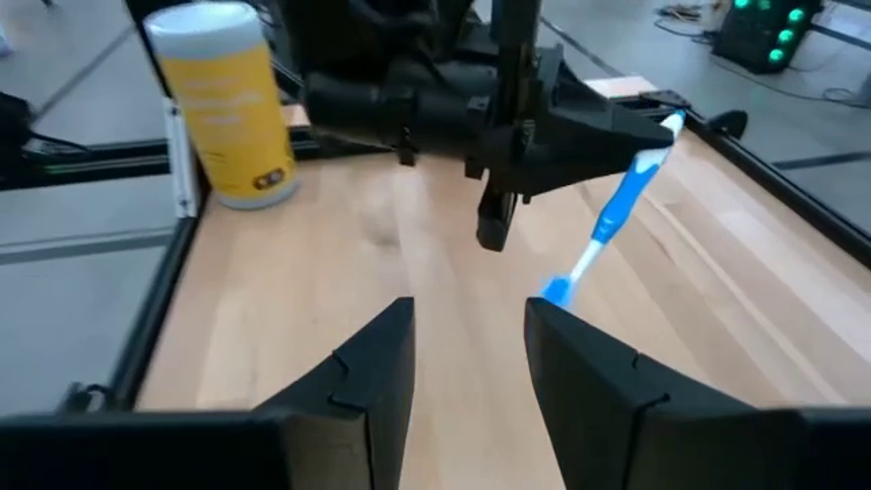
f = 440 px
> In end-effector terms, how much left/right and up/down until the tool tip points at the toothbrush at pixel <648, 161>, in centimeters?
right: 10.1 cm, up: 1.5 cm
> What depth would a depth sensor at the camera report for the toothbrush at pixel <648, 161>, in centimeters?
22.8 cm
